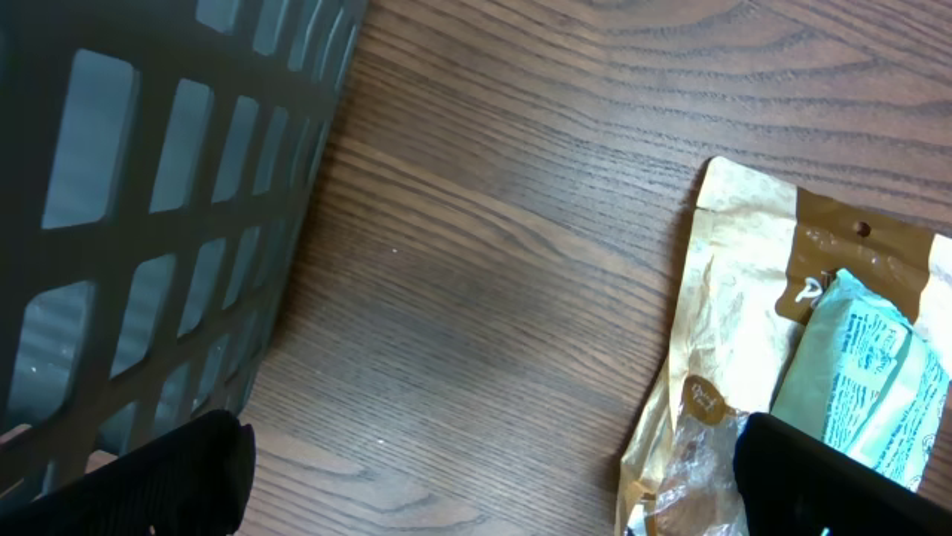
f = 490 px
Aligning the TCP with the teal packet requires a shift to the right.
The approach-axis offset between the TCP and the teal packet is 3 in.
